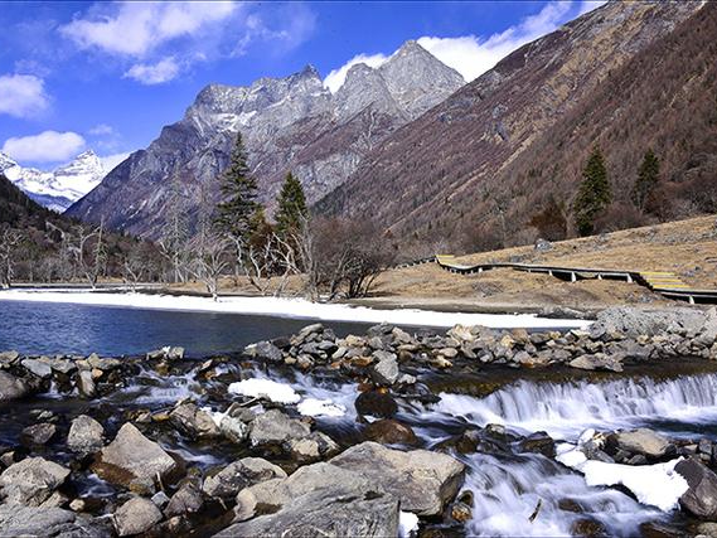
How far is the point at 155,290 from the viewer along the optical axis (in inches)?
2424

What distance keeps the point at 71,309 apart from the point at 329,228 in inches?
919

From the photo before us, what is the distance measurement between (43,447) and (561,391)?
40.3ft

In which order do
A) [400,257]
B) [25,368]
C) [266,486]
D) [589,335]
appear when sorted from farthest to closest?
[400,257]
[589,335]
[25,368]
[266,486]

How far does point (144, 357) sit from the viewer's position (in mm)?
15381

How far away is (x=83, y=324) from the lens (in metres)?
28.3

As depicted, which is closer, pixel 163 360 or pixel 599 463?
pixel 599 463

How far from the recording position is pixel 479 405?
13509 millimetres

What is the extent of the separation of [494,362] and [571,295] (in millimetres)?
21775

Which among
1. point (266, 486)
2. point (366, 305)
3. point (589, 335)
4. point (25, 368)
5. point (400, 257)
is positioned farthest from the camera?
point (400, 257)

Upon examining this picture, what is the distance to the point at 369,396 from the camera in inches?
500

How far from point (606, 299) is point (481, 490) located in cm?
3005

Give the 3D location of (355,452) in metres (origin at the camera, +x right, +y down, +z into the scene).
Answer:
(-0.04, 3.01, 8.76)

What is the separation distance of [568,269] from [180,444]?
121 ft

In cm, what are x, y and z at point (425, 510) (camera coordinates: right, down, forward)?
(96, 350, 774)

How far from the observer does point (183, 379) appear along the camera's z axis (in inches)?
527

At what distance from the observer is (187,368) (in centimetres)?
1438

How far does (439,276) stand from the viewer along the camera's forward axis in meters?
50.1

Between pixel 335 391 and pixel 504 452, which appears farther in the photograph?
pixel 335 391

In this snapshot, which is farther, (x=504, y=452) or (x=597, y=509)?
(x=504, y=452)

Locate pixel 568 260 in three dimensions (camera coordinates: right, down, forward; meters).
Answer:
(18.73, -0.78, 47.84)

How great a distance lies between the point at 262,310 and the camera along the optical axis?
119 ft

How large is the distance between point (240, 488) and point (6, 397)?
6897 millimetres
